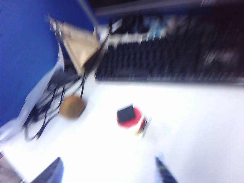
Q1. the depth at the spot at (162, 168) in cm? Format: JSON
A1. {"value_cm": 8.6}

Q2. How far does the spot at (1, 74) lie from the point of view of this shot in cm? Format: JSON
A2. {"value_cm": 52.2}

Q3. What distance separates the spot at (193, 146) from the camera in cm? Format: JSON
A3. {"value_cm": 28.9}

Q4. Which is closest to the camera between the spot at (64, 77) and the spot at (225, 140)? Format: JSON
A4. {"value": "spot at (225, 140)"}

